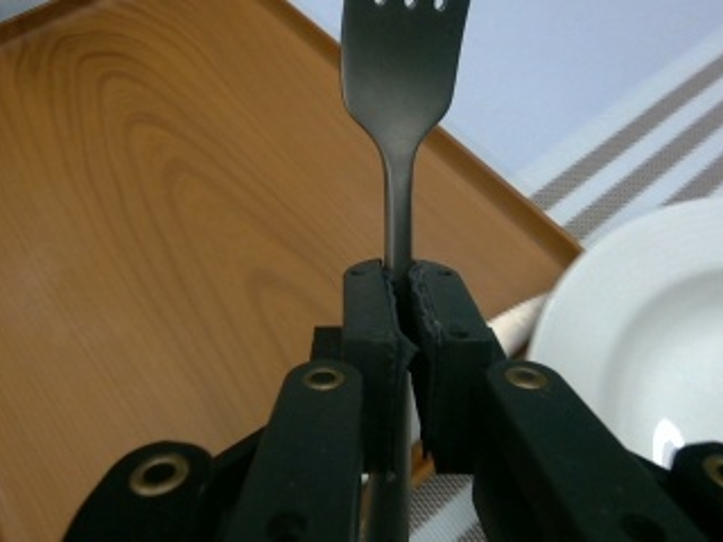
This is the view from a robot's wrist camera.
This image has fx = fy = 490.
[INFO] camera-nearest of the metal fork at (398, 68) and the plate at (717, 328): the metal fork
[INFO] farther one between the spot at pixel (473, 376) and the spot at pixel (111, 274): the spot at pixel (111, 274)
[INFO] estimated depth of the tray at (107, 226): 25.0 cm
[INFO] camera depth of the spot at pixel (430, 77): 9.7 cm
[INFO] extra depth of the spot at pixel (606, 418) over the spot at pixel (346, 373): 10.8 cm
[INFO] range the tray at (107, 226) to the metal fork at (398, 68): 20.7 cm
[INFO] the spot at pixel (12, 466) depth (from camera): 19.7 cm
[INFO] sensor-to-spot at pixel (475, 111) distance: 28.4 cm
